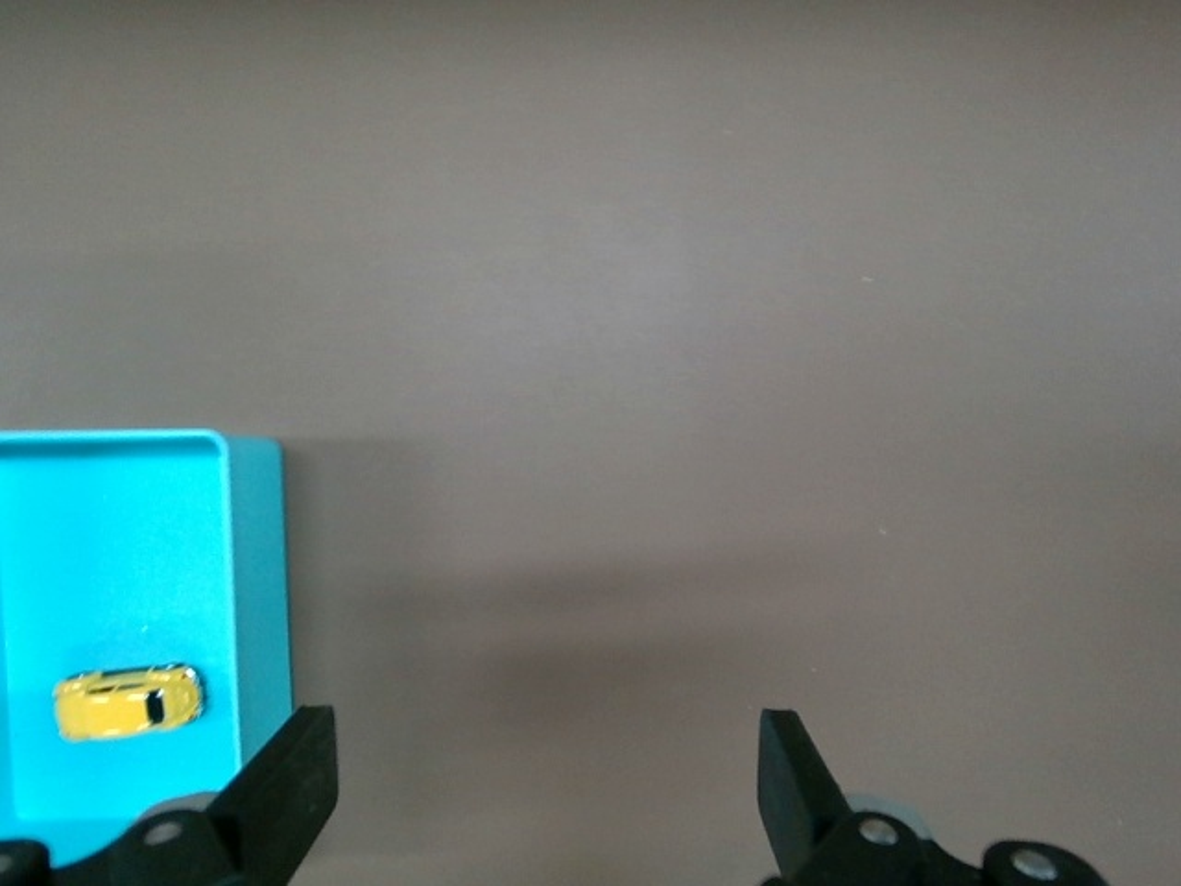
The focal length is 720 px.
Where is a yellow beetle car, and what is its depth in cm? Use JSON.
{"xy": [124, 702], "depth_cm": 52.5}
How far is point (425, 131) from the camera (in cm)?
52.9
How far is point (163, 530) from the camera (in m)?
0.55
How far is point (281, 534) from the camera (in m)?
0.54
